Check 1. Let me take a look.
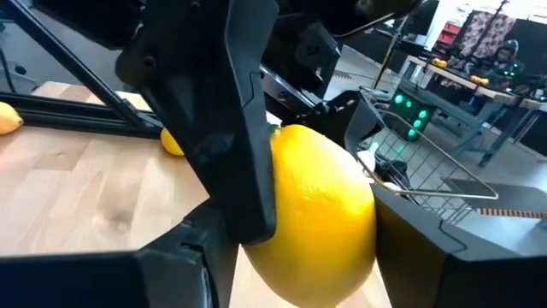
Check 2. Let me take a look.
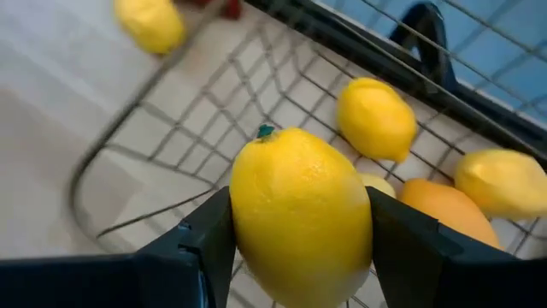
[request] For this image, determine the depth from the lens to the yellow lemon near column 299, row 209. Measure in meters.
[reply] 0.08 meters
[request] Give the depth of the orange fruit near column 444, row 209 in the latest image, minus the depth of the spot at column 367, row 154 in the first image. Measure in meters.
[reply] -0.41 meters
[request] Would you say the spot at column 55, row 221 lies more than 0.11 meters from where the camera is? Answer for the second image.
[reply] yes
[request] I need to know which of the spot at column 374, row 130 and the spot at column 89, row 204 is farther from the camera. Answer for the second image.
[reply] the spot at column 89, row 204
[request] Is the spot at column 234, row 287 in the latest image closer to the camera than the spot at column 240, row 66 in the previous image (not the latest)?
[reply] no
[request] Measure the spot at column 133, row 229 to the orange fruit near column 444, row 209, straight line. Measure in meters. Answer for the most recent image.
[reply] 0.24 meters
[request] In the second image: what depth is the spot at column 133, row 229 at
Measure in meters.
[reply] 0.24 meters
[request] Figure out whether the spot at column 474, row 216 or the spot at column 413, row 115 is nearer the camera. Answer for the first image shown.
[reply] the spot at column 474, row 216
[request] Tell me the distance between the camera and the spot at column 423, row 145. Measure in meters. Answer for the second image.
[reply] 0.24 meters
